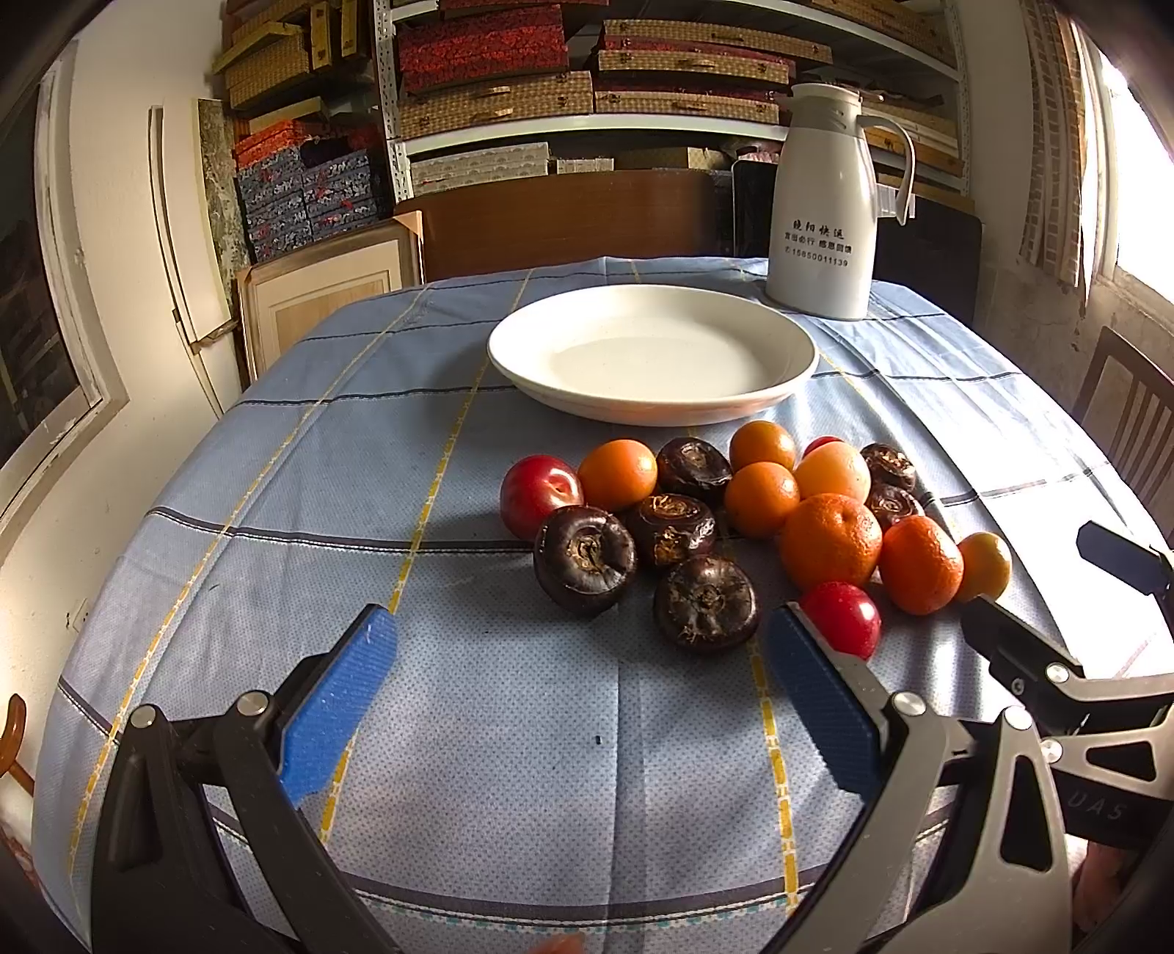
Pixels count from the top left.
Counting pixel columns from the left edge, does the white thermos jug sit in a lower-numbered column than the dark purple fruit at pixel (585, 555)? no
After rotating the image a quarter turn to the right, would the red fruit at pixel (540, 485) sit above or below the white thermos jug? above
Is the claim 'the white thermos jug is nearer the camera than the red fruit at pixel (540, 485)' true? no
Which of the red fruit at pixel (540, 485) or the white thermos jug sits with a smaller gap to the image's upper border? the white thermos jug
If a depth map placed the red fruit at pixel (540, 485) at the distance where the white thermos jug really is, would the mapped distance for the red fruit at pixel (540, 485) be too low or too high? too high
